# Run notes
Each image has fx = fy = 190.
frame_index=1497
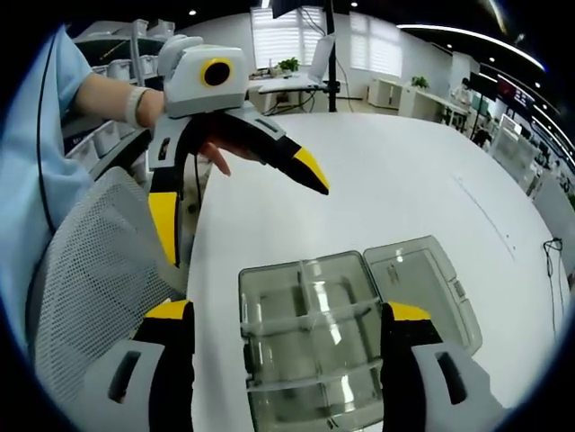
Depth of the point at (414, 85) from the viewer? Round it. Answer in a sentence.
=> From the look of it, the point at (414, 85) is 98 inches from the camera.
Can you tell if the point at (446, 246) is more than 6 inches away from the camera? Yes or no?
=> yes
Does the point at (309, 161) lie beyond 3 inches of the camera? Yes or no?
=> yes
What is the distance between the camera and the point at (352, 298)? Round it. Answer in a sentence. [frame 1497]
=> The point at (352, 298) appears at a camera distance of 7 inches.
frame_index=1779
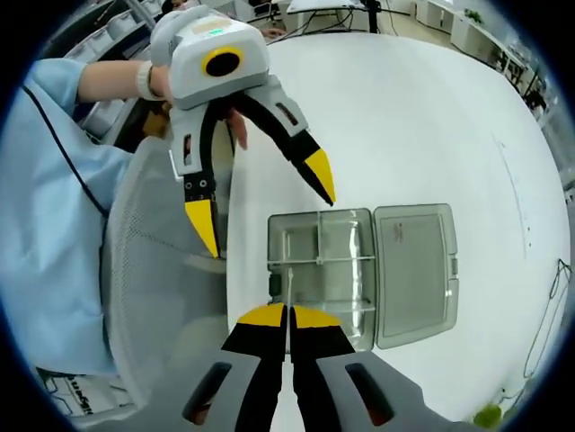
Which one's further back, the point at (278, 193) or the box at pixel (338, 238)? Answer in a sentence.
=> From the camera's viewpoint, the farther of the point at (278, 193) and the box at pixel (338, 238) is the point at (278, 193).
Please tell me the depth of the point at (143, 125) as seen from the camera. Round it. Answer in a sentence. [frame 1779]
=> The camera sees the point at (143, 125) at a depth of 42 inches.
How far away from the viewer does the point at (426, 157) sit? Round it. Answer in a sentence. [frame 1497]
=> Seen from the camera, the point at (426, 157) lies at a depth of 16 inches.
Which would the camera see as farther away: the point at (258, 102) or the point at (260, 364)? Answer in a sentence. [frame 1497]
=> Between the point at (260, 364) and the point at (258, 102), the one that lies farther from the camera is the point at (258, 102).
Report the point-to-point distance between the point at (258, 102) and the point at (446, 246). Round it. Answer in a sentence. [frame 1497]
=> A string stretched from the point at (258, 102) to the point at (446, 246) would measure 106 inches.
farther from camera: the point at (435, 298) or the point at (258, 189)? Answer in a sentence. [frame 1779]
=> Comparing how far the point at (435, 298) and the point at (258, 189) are from the camera, the farther is the point at (258, 189).
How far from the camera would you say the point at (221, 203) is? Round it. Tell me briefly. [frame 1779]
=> The depth of the point at (221, 203) is 12 inches.
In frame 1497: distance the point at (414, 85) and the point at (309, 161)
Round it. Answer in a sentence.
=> The 3D distance between the point at (414, 85) and the point at (309, 161) comes to 173 inches.
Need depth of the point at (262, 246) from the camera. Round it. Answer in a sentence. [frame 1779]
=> The distance between the lens and the point at (262, 246) is 10 inches.
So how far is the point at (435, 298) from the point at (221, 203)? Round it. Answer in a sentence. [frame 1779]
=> The distance from the point at (435, 298) to the point at (221, 203) is 13 inches.
